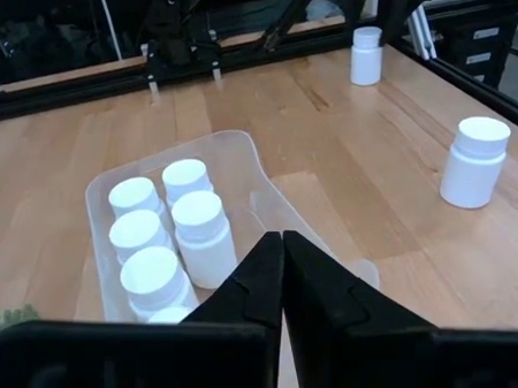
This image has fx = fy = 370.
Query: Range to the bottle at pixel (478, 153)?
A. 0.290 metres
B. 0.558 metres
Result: A. 0.290 metres
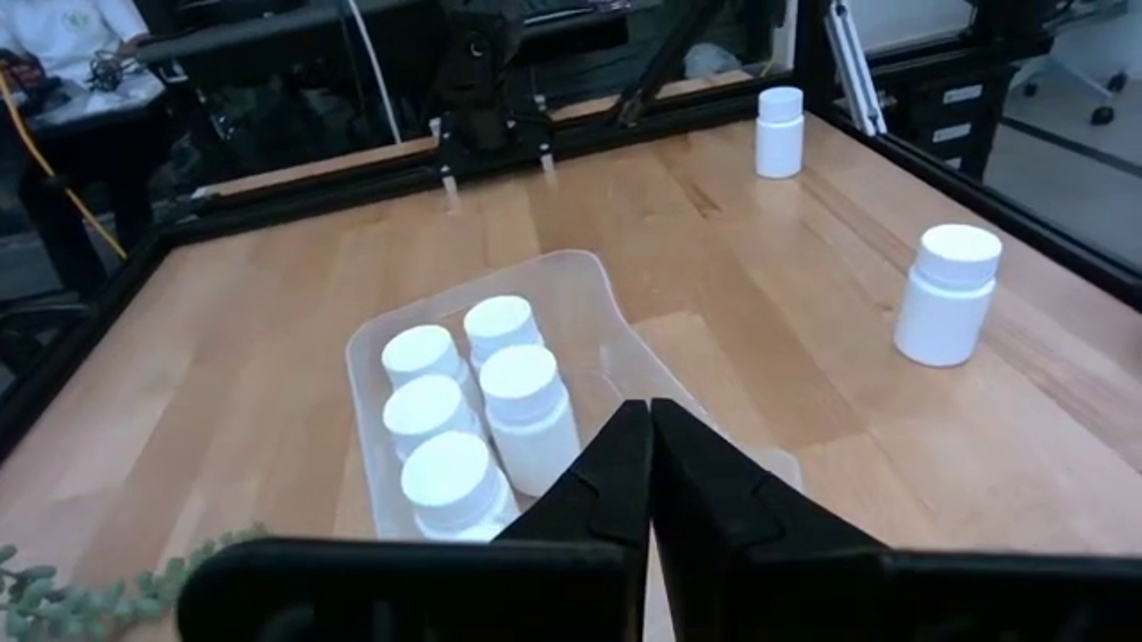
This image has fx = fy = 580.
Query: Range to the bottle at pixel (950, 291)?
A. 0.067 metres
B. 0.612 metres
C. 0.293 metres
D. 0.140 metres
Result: C. 0.293 metres
